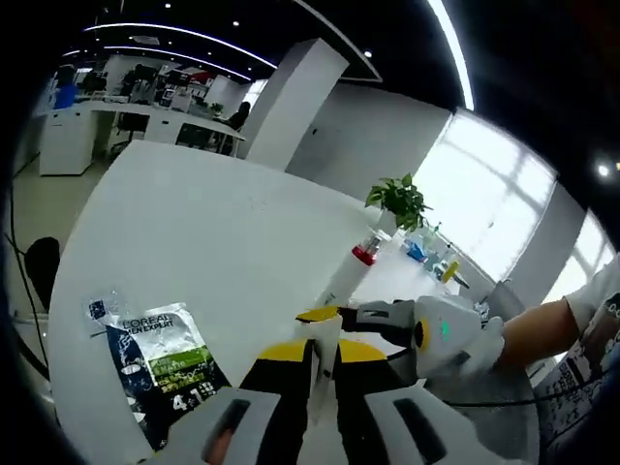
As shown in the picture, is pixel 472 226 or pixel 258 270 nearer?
pixel 258 270

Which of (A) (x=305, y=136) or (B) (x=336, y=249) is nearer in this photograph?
(B) (x=336, y=249)

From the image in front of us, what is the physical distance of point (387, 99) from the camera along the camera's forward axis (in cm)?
244.9

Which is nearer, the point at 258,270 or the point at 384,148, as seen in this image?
the point at 258,270

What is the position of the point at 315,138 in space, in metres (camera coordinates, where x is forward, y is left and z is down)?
(3.319, 0.073, -1.925)

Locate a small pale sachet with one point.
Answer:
(97,308)

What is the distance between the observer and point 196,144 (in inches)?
96.52

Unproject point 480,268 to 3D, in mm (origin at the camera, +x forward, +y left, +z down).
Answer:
(1735, -1789, 261)

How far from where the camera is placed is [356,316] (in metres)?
0.204

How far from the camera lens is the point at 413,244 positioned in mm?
1037

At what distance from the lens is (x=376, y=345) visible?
1.084ft

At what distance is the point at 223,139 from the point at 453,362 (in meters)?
3.353

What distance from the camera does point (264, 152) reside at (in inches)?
99.72

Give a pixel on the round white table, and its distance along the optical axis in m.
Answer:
(195, 222), 0.362 m

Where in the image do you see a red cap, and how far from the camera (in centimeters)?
(363,257), 29.4 centimeters

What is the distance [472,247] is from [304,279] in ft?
7.379

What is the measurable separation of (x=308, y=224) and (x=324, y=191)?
71.1cm

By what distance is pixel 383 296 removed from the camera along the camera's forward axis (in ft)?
1.641

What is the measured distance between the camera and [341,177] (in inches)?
116.71

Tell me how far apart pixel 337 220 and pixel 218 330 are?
28.49 inches

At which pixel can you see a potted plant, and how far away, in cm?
[397,199], 108.9 cm
